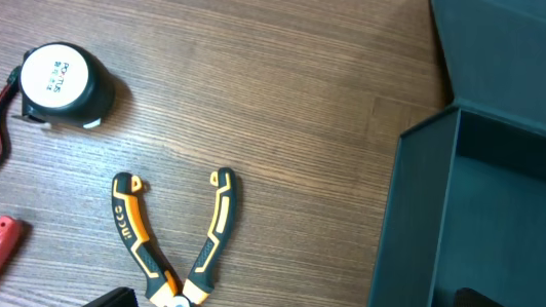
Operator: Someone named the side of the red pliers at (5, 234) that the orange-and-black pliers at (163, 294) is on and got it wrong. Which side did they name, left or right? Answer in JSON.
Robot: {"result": "left"}
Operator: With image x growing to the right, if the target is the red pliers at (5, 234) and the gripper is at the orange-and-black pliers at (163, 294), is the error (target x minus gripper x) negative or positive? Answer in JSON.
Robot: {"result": "negative"}
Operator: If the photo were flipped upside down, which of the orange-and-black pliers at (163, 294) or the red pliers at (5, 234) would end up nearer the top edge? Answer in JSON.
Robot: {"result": "the orange-and-black pliers"}
